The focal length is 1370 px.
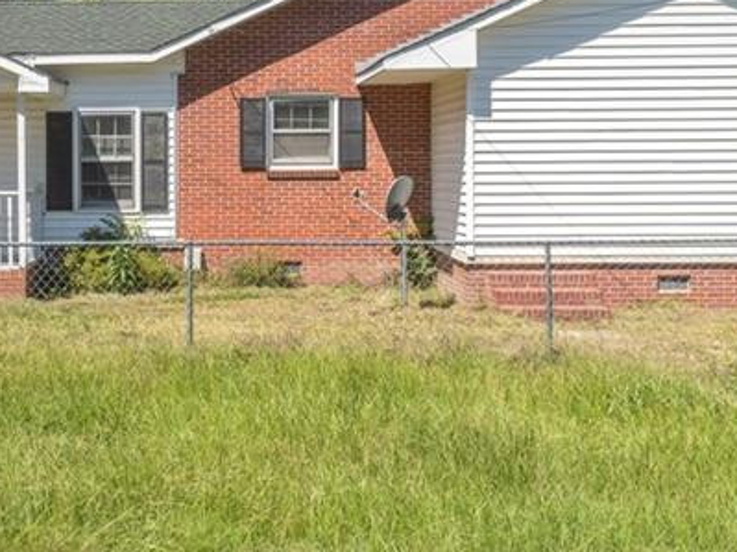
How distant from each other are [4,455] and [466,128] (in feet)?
33.4

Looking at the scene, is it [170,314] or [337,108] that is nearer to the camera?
[170,314]

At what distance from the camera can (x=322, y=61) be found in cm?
1957

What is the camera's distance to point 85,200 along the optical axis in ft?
64.5

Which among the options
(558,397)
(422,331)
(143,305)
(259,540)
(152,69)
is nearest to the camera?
(259,540)

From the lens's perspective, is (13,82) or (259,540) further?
(13,82)

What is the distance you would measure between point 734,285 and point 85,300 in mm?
7964

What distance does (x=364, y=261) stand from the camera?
766 inches

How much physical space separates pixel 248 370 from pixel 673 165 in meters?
8.71

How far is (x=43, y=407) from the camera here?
884 cm

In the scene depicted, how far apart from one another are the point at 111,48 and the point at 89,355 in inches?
381

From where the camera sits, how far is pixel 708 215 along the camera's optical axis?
1718 centimetres

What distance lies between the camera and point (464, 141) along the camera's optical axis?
17.2 meters

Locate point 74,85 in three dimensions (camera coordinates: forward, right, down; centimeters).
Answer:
(1948, -426, -276)

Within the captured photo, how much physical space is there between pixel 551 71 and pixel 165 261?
5.86 meters

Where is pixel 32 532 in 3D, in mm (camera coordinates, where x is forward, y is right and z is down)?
(6684, -1649, 1262)

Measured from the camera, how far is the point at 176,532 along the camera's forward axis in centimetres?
673

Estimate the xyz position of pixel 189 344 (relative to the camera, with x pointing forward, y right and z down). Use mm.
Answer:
(11061, -1450, 555)

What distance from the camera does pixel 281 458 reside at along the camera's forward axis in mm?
7919

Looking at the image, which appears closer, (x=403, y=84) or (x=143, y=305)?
(x=143, y=305)

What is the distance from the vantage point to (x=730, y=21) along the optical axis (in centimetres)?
1697

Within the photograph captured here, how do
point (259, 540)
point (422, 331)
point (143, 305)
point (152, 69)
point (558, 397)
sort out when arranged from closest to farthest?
1. point (259, 540)
2. point (558, 397)
3. point (422, 331)
4. point (143, 305)
5. point (152, 69)

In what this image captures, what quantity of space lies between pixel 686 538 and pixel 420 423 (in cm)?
223
